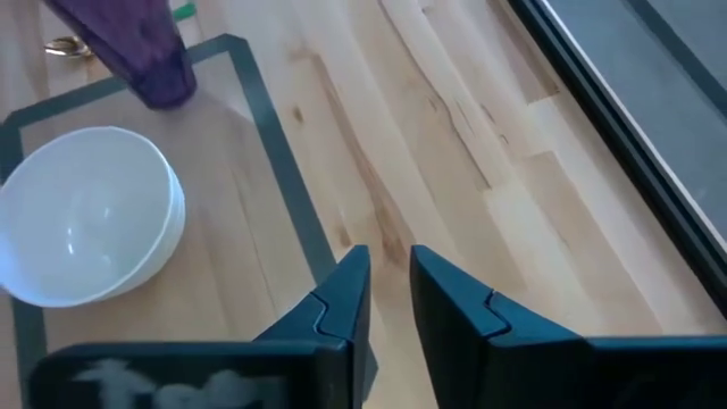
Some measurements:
With respect to the purple cup at (127,30), the fingertips show up on the right side of the frame.
Along the image's vertical axis, the purple cup at (127,30) is displaced from the white bowl at (92,194) in this direction: up.
The correct sideways move for the gripper to line up with the white bowl at (92,194) is to the left.
